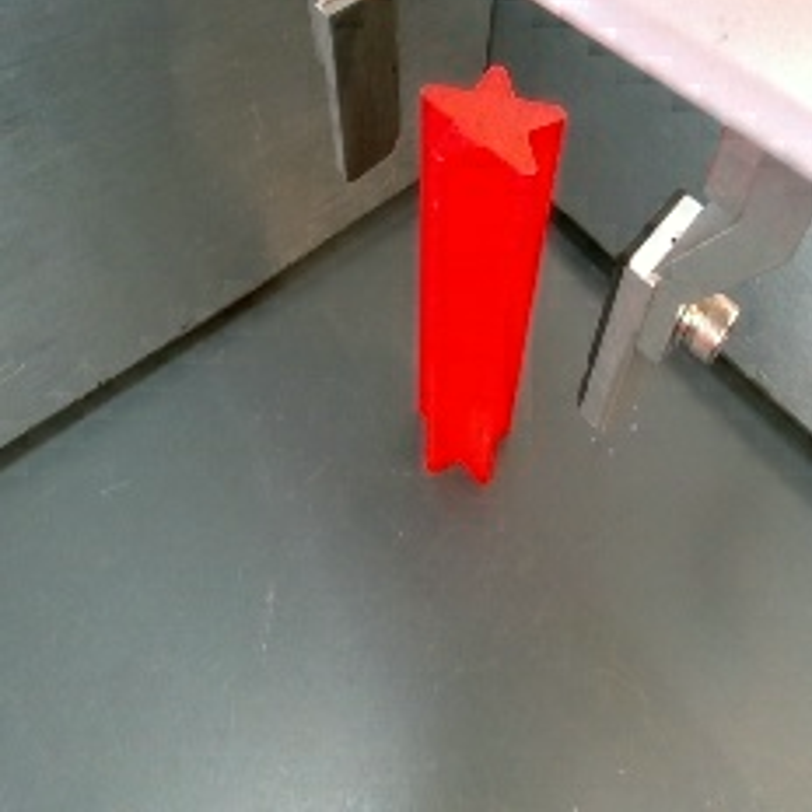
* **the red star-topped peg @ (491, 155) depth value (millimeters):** 122
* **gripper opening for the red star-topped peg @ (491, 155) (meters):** 0.03
